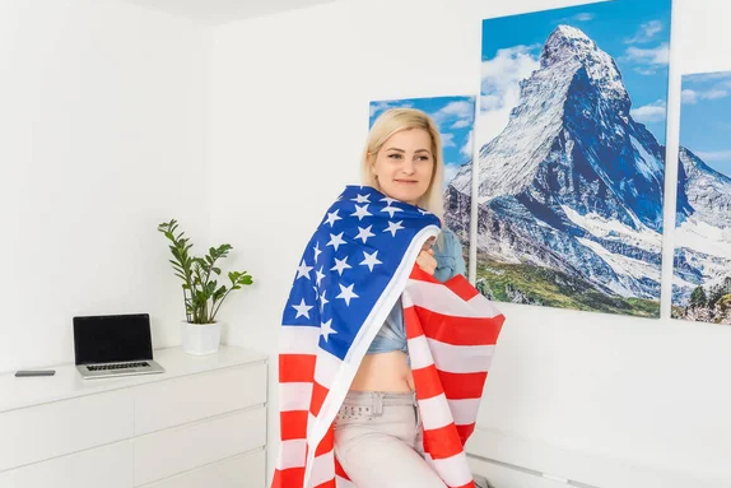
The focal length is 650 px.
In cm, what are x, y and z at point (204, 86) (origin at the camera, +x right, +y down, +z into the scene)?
(-87, -86, 349)

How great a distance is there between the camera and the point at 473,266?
8.44ft

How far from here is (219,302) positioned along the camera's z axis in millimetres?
3412

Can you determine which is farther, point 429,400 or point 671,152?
point 671,152

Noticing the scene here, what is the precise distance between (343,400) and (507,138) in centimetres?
127

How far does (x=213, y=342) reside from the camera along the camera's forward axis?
3.24 m

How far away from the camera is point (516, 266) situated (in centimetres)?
247

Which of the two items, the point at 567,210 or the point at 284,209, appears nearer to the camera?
the point at 567,210

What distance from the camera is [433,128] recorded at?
201 cm

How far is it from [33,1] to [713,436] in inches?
122

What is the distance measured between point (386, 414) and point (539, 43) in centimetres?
148

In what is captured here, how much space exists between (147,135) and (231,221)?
612 millimetres

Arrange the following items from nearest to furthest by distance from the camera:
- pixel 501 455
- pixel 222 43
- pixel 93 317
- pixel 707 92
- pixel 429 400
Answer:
pixel 429 400, pixel 707 92, pixel 501 455, pixel 93 317, pixel 222 43

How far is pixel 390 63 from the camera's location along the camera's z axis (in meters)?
2.83

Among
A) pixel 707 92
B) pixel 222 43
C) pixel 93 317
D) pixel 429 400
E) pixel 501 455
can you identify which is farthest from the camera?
pixel 222 43

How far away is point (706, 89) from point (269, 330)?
2.22 m

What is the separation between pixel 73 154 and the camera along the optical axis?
2.92 m

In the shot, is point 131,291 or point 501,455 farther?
point 131,291

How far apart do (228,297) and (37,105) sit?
1.32 m

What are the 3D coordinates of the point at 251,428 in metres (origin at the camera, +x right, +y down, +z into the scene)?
(-0.57, 0.92, 3.21)

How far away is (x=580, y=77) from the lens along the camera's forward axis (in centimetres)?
231

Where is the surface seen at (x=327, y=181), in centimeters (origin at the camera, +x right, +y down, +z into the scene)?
(-18, -29, 304)

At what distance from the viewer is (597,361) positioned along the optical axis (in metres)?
2.32
